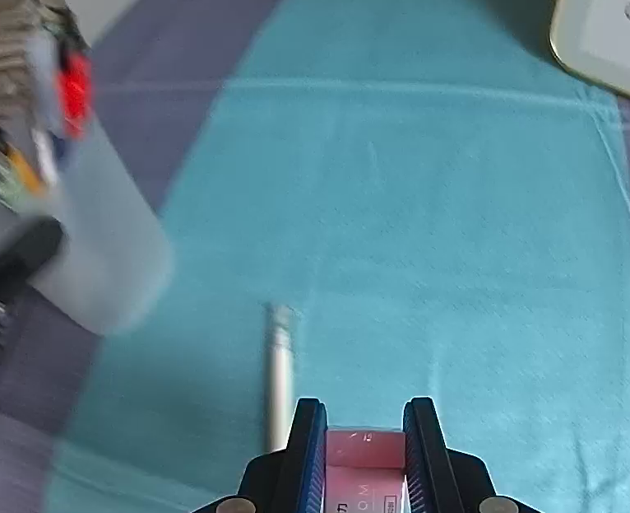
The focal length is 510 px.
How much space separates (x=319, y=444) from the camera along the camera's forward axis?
10.4 cm

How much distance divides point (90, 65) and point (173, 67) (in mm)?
95

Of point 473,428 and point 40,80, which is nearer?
point 40,80

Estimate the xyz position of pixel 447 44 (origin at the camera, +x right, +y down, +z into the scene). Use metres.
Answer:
(0.088, -0.147, 0.317)

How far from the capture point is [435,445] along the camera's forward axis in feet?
0.31

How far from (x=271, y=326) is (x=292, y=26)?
0.24 metres

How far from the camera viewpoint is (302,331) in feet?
0.73

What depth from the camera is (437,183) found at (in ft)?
0.83

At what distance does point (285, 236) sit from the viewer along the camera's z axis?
0.25 metres

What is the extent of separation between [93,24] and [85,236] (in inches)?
29.88

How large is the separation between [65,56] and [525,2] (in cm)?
33.9

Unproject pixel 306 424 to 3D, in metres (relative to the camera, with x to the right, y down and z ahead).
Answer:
(-0.002, 0.037, 0.107)

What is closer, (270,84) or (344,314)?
(344,314)

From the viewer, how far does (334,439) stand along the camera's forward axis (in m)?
0.11

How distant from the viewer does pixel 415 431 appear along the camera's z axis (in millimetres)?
102

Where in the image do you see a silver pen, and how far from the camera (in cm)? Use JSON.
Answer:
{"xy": [280, 393], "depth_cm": 20.7}

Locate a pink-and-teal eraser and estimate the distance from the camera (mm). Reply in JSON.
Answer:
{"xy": [364, 511], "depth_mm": 106}

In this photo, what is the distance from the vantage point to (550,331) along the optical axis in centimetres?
20.1

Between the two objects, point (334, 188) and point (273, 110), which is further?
point (273, 110)
